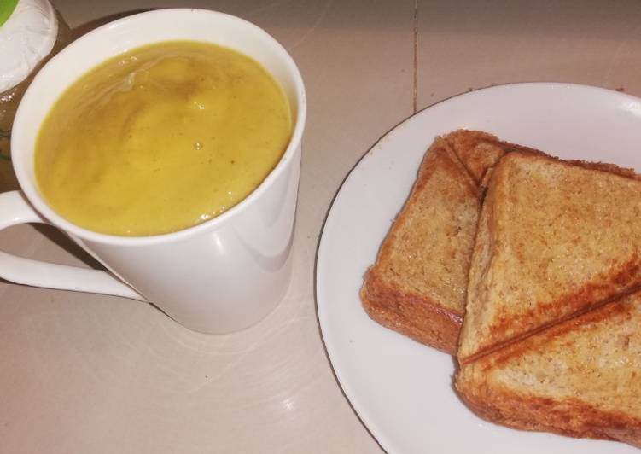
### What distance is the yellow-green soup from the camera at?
Roughly 28.7 centimetres.

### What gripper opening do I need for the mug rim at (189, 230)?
The mug rim at (189, 230): about 9.2 centimetres.

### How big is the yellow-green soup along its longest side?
Probably 8.4 centimetres.

